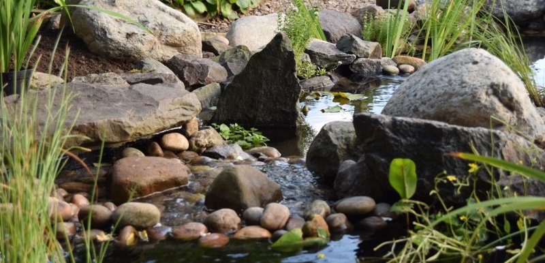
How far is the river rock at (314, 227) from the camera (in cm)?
372.1
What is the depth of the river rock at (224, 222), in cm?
385.0
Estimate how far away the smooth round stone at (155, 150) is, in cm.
533.2
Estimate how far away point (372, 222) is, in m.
3.928
